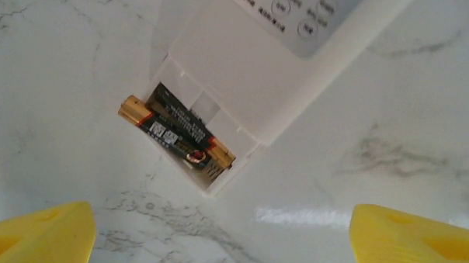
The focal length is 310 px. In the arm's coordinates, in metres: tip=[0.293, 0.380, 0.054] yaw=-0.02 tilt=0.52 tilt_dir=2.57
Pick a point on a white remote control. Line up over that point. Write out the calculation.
White remote control: pixel (228, 67)
Going straight down, the gripper lands at: (265, 171)
Gap right in the image: about -0.008 m
Gap up in the image: about 0.045 m
Image right, in the arm's axes = (cos(yaw), sin(yaw)) = (cos(-0.02), sin(-0.02)) = (1.000, -0.020)
Image up, in the arm's axes = (-sin(yaw), cos(yaw)) = (0.020, 1.000)
Move = gap right * image right + gap up * image up = -0.008 * (1.000, -0.020) + 0.045 * (0.020, 1.000) = (-0.007, 0.045) m
Goal = tip + move = (0.293, 0.380) + (-0.007, 0.045) = (0.286, 0.425) m
Length of the move = sqrt((-0.007)^2 + 0.045^2) = 0.046 m
Lined up to begin with (within 0.02 m)? 0.046 >= 0.02, so no
